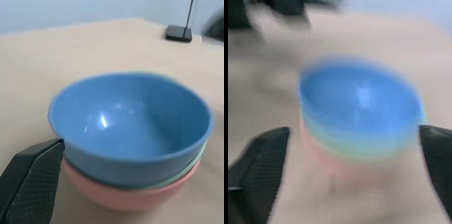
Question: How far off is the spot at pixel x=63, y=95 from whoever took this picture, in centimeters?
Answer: The spot at pixel x=63, y=95 sits about 22.7 cm away.

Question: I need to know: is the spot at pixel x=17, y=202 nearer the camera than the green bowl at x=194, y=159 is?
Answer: Yes.

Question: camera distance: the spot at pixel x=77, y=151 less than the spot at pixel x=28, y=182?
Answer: No.

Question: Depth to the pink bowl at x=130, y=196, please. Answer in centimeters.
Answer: That's 16.9 cm.

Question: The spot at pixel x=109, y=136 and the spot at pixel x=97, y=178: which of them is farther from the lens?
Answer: It would be the spot at pixel x=109, y=136.

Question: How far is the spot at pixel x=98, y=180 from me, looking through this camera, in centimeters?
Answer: I'd estimate 17.2 cm.

